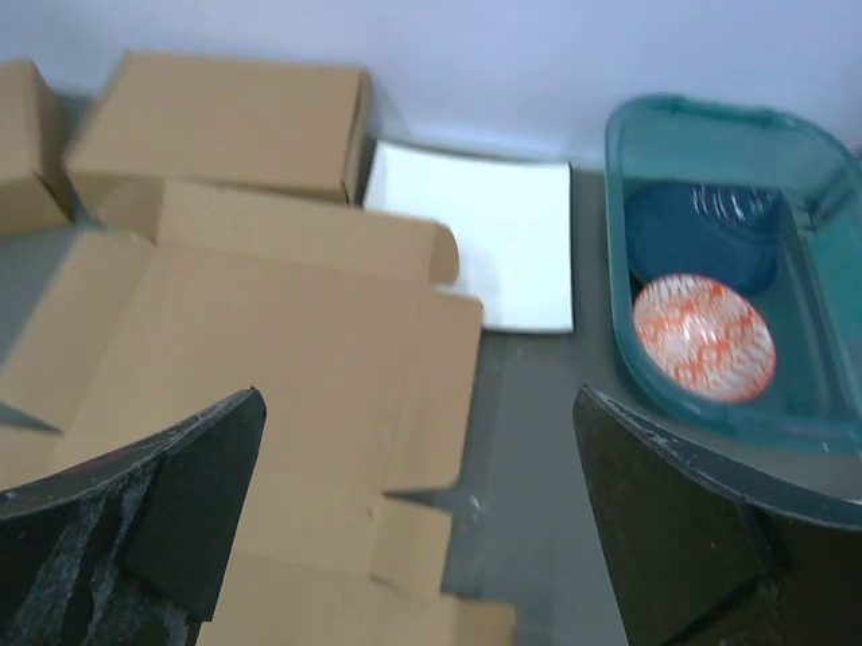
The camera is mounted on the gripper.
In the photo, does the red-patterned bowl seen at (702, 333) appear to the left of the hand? nope
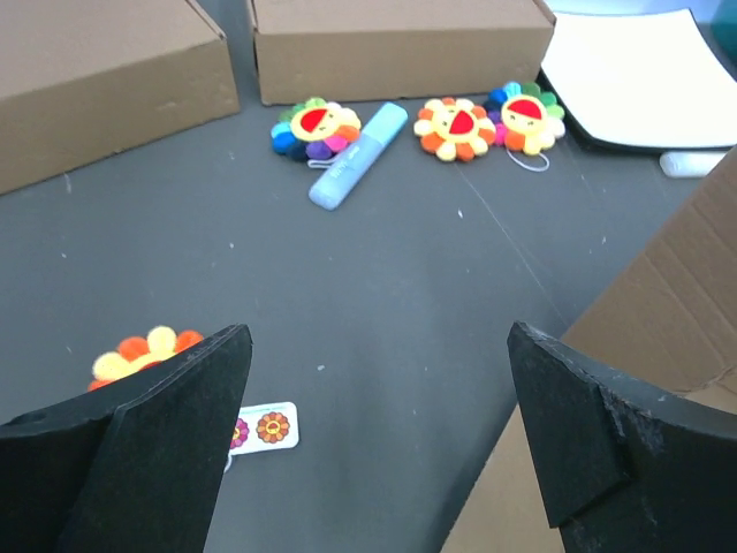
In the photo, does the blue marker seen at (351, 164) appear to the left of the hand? yep
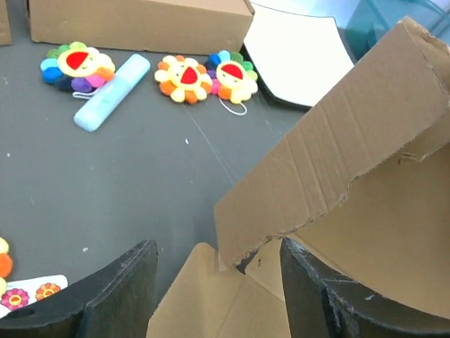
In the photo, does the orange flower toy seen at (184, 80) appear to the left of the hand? yep
